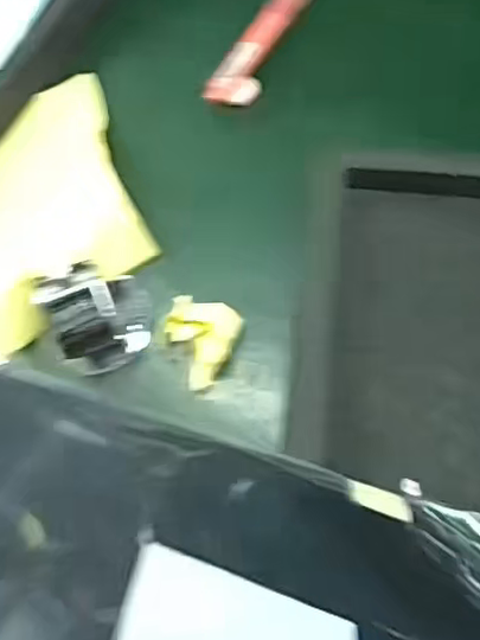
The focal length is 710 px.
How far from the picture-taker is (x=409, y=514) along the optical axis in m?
0.286

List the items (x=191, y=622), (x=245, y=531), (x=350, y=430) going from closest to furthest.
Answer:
(x=191, y=622), (x=245, y=531), (x=350, y=430)

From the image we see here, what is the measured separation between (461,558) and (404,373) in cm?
9.5

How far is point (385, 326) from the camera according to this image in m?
0.356

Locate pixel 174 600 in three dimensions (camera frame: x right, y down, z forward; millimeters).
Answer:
(-17, 75, 217)

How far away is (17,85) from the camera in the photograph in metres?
0.400

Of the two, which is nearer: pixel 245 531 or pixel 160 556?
pixel 160 556

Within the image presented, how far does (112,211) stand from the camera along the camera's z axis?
354mm

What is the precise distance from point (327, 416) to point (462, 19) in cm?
29.0

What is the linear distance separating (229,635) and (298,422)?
0.395ft

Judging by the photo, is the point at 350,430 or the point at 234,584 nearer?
the point at 234,584

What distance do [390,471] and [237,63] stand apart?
0.762 ft

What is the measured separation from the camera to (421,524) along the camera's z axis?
28.6cm

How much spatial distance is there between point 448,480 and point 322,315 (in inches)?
3.61

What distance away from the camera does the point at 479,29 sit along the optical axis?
437mm

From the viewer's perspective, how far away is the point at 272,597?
233mm

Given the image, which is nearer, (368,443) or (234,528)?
(234,528)

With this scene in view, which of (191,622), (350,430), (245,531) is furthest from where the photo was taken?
(350,430)

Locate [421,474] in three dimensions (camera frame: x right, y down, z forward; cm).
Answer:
(8.3, 6.8, 33.9)

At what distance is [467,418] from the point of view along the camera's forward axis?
34.4 cm

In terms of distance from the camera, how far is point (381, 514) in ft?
0.930

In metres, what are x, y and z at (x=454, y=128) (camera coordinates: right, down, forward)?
(0.150, -0.133, 0.471)

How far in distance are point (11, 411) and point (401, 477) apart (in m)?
0.172
